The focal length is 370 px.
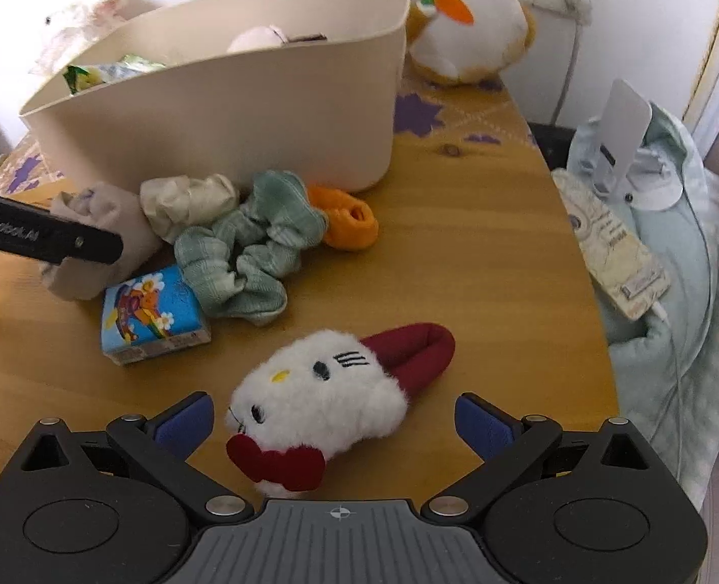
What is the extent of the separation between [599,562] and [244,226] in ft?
0.69

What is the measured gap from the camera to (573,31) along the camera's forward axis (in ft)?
1.04

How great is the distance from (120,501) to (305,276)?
0.17 meters

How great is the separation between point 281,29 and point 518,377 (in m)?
0.35

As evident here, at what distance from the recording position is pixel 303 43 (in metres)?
0.14

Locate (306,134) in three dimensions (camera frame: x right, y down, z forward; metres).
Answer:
(-0.028, -0.087, 0.195)

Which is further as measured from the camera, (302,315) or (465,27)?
(465,27)

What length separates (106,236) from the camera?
0.17 m

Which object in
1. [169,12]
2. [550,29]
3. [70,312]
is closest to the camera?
[70,312]

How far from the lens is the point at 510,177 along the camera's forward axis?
259 mm

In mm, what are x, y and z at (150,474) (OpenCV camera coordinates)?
(-41, 36, 61)

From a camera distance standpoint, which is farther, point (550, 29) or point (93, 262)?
point (550, 29)

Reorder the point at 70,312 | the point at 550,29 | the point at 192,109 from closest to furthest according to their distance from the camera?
the point at 192,109 → the point at 70,312 → the point at 550,29

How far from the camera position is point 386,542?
4.8 cm

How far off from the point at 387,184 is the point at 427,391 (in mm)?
145

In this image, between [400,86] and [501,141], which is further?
[400,86]

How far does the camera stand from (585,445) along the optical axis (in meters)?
0.07

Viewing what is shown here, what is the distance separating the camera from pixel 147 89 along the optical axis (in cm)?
15.7

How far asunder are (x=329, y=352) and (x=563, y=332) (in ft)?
0.45

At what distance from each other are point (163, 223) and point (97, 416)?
0.397ft

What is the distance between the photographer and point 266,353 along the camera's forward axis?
192 mm

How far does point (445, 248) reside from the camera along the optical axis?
8.82 inches

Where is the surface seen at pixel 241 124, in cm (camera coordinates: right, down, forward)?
(-6.3, -9.2, 18.6)
